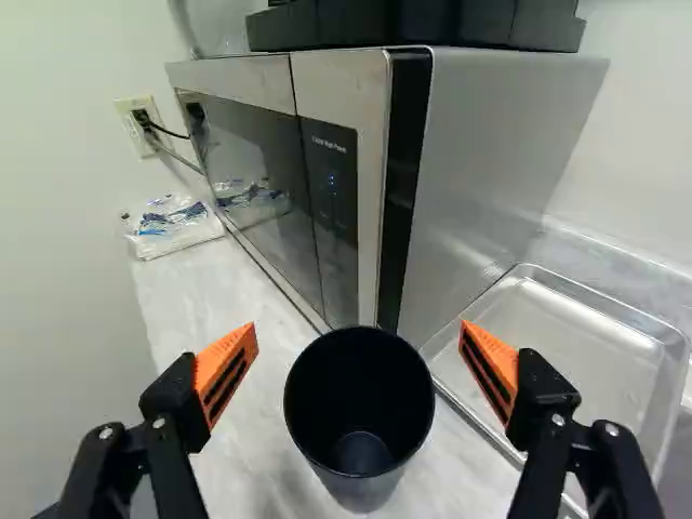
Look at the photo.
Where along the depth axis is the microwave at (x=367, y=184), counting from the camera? It's roughly 15.1cm from the lens.
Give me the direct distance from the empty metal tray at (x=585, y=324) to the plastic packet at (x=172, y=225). 77.5cm or so.
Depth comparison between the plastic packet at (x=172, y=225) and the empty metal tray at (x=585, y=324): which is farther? The plastic packet is deeper.
